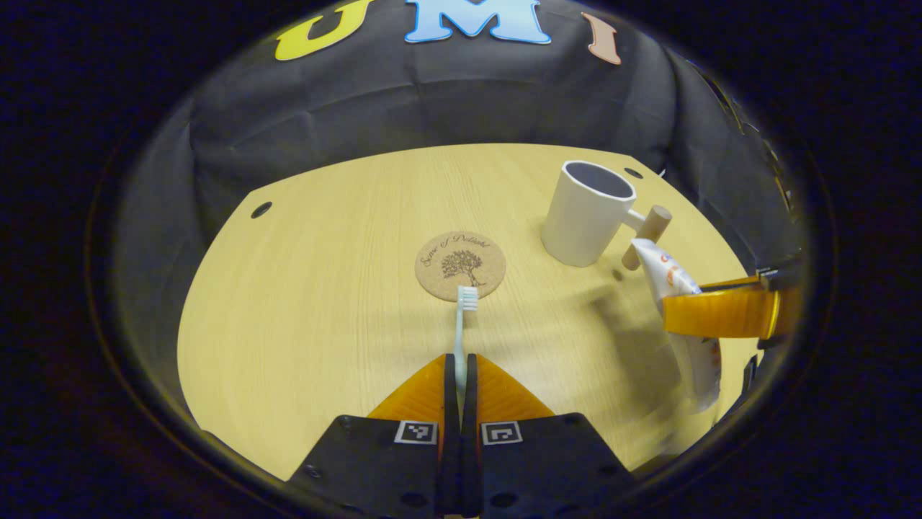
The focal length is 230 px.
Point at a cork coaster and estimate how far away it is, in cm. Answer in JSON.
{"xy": [459, 260], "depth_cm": 25.3}
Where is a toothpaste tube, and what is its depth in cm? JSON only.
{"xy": [654, 260], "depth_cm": 12.3}
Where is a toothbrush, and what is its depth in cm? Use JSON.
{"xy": [469, 296], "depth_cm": 18.2}
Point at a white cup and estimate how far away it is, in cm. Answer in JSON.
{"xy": [591, 210], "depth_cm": 19.1}
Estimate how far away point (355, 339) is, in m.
0.197
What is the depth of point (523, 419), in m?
0.064
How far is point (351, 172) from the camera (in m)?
0.444
